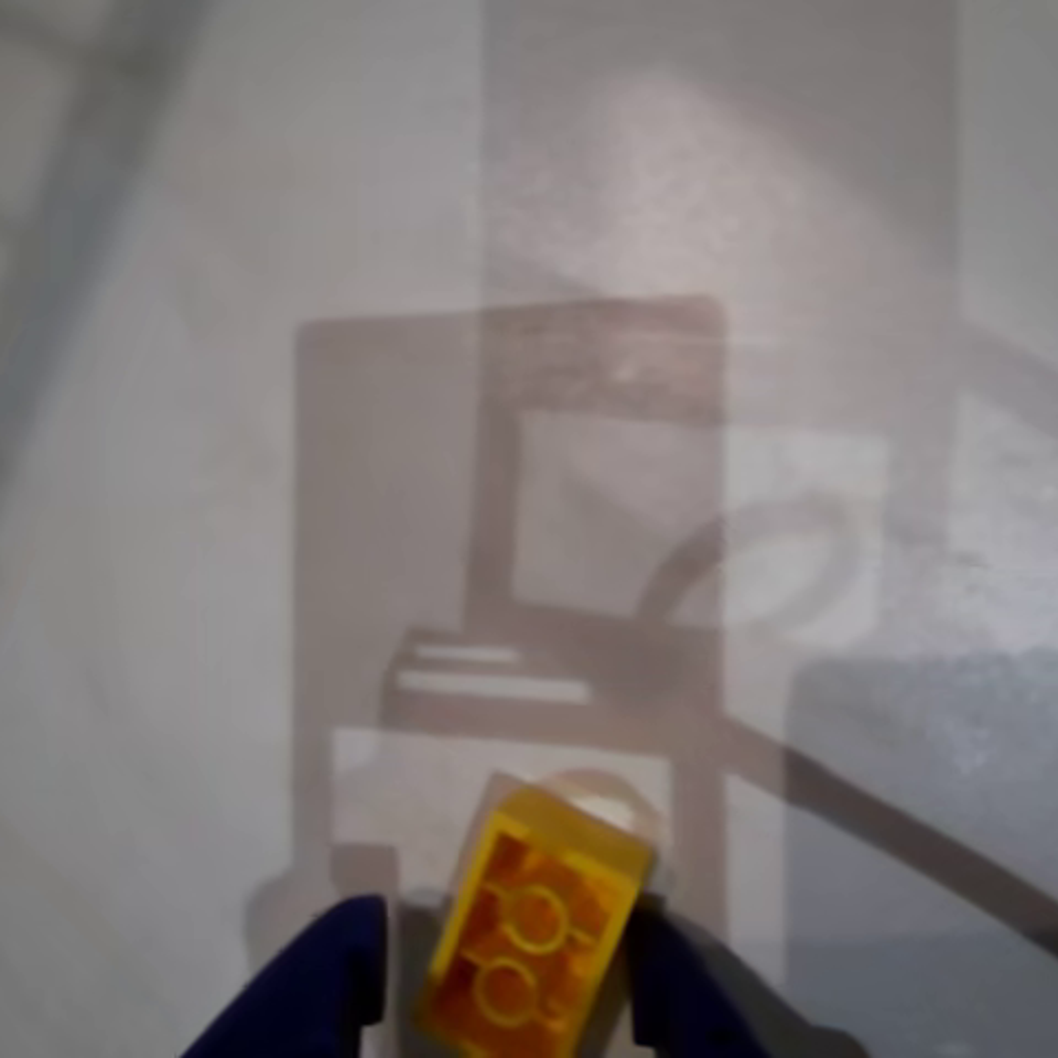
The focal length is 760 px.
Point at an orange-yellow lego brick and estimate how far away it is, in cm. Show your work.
Location: (552, 880)
Endpoints: (457, 903), (608, 964)
Span in the image = sqrt((608 - 457)**2 + (964 - 903)**2) = 163 px
Actual span ~ 1.5 cm
Distance = focal length * actual span / span in the image = 760 * 1.5 / 163 = 7.0 cm
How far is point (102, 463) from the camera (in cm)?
9.7
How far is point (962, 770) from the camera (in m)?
0.073
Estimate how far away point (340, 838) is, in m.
0.089
